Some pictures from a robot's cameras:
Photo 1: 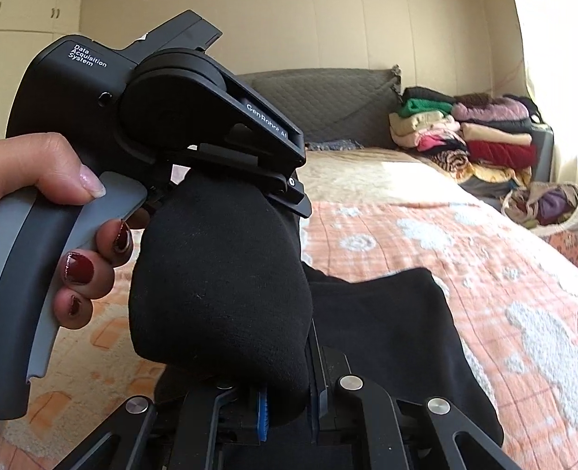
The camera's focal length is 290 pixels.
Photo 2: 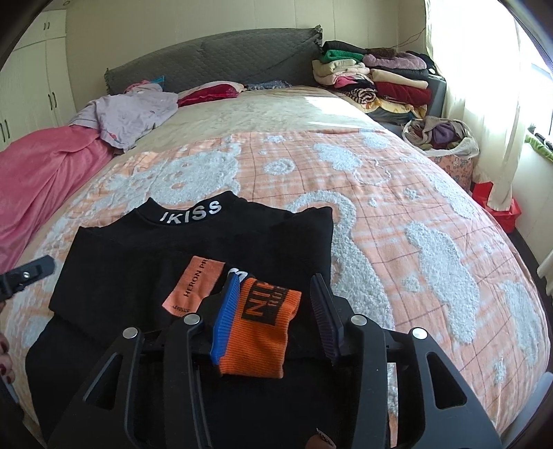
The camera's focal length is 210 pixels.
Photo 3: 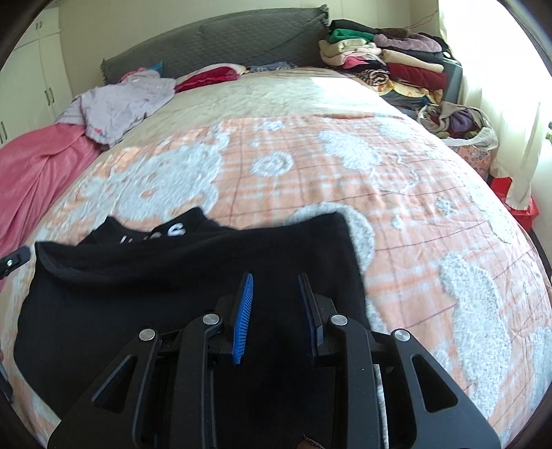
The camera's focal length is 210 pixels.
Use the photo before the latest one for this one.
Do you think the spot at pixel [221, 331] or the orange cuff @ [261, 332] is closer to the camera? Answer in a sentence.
Of the spot at pixel [221, 331] and the orange cuff @ [261, 332], the one in front from the camera's view is the spot at pixel [221, 331].
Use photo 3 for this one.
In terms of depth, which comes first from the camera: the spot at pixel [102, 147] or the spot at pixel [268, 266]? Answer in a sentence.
For the spot at pixel [102, 147] versus the spot at pixel [268, 266], closer to the camera is the spot at pixel [268, 266].
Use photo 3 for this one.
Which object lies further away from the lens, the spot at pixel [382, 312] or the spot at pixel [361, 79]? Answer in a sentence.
Of the spot at pixel [382, 312] and the spot at pixel [361, 79], the more distant from the viewpoint is the spot at pixel [361, 79].
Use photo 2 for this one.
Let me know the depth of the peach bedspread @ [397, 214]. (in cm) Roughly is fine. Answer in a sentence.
Looking through the camera, the peach bedspread @ [397, 214] is about 28 cm away.
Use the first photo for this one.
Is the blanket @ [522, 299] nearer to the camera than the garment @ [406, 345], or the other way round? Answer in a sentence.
Depth-wise, of the garment @ [406, 345] and the blanket @ [522, 299], the nearer is the garment.
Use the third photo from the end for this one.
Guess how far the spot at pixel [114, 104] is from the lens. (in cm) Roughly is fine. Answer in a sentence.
The distance from the camera to the spot at pixel [114, 104] is 9 cm.
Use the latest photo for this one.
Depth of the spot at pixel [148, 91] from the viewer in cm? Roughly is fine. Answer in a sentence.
The camera sees the spot at pixel [148, 91] at a depth of 93 cm.
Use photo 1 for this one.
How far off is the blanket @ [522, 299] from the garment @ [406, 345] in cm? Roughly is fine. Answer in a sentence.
The vector from the garment @ [406, 345] to the blanket @ [522, 299] has a length of 20 cm.
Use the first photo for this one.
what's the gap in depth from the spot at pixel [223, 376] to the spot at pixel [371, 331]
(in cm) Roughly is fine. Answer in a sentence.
The camera's distance to the spot at pixel [371, 331] is greater than its distance to the spot at pixel [223, 376] by 16 cm.
